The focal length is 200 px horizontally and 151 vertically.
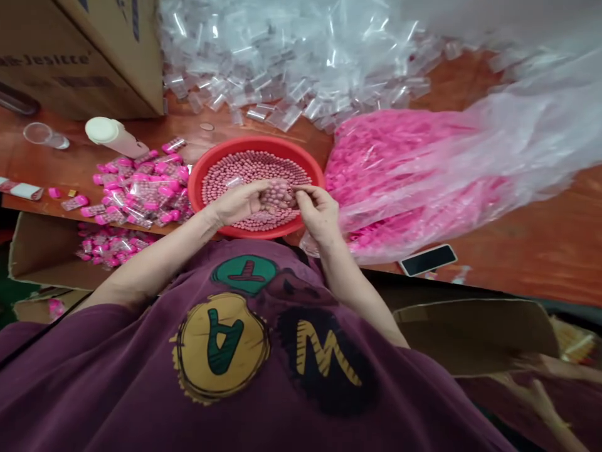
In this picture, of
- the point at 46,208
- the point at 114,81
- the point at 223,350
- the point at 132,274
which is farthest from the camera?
the point at 46,208

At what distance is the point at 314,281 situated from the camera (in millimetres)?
350

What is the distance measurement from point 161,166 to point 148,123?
178 millimetres

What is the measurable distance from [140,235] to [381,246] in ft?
2.692

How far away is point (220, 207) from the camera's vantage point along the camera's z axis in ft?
0.946

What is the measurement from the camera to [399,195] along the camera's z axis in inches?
20.12

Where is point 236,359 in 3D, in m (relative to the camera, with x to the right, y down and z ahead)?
(-0.047, 0.132, 0.143)

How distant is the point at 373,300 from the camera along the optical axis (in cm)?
35.8

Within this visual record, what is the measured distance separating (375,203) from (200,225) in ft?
1.310

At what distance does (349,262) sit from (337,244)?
0.139 ft

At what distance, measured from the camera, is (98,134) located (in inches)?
11.10

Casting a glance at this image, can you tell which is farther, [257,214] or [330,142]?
[330,142]

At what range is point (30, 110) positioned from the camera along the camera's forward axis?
31.9 centimetres

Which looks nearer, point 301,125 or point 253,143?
point 253,143

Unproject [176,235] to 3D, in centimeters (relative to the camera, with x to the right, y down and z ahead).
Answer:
(-18.9, 1.9, 26.6)

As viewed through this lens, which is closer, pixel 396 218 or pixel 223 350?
pixel 223 350

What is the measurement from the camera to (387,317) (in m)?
0.359

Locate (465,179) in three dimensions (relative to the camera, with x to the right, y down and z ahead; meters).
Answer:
(0.289, -0.117, 0.487)

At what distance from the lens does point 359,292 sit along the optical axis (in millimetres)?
356

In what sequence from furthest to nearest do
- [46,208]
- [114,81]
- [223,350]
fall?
[46,208]
[114,81]
[223,350]

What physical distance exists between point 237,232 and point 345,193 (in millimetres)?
307

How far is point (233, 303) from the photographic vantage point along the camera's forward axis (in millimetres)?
175

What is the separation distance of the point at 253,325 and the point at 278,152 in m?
0.493
